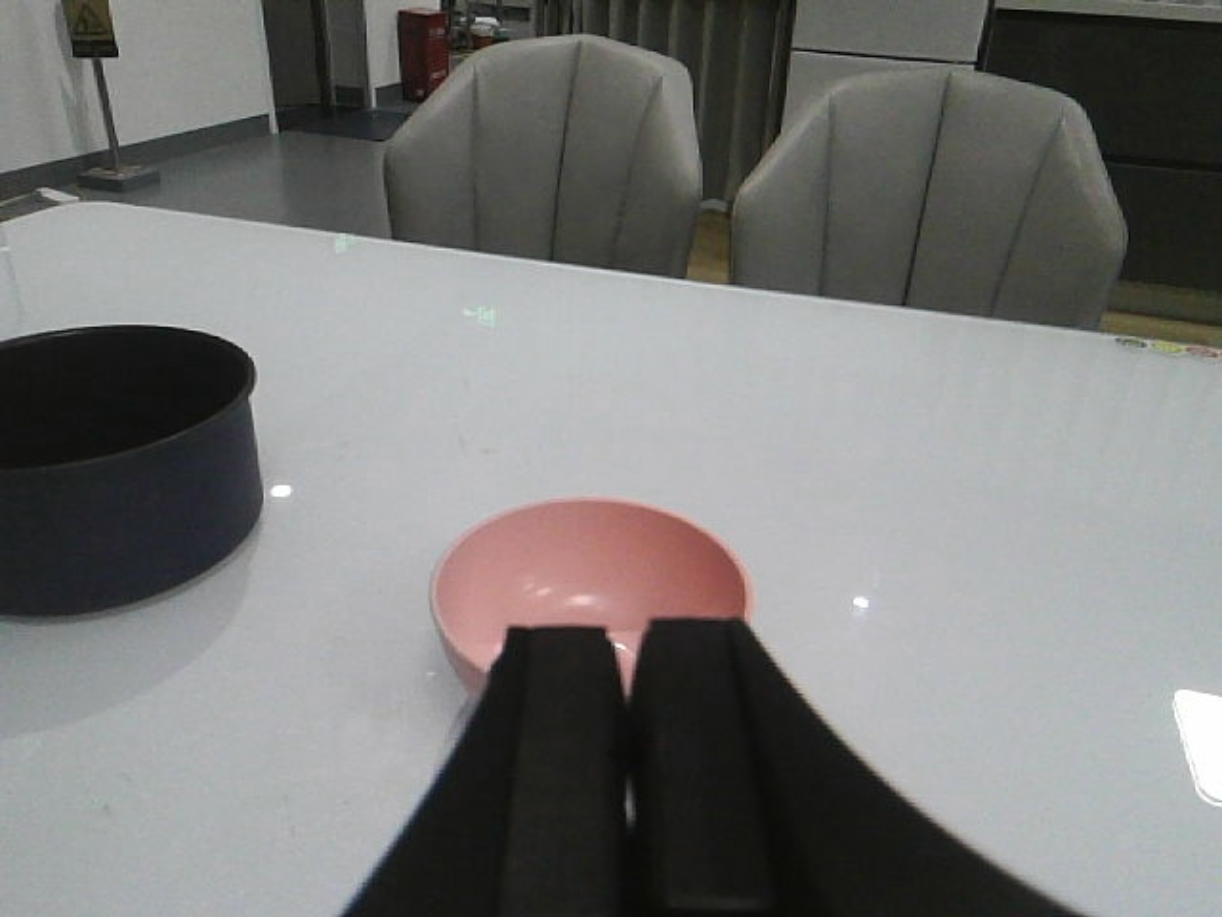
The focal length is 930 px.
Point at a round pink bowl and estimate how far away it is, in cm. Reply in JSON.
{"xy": [613, 564], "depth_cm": 45.1}
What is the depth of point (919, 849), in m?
0.07
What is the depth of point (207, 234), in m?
1.02
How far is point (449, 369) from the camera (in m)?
0.72
